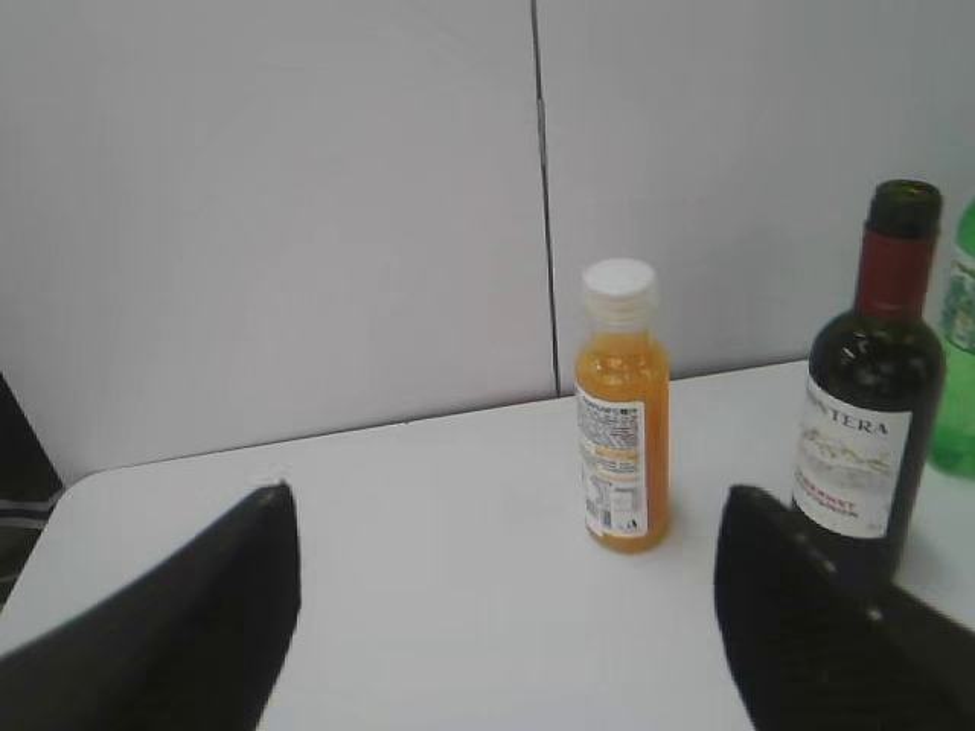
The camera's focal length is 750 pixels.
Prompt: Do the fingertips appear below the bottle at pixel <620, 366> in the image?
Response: yes

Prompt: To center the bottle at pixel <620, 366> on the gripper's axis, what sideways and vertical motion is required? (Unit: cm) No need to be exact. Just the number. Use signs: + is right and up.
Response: +7, -8

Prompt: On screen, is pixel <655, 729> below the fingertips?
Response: yes

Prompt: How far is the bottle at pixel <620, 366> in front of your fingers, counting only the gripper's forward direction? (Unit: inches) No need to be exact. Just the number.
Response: 11

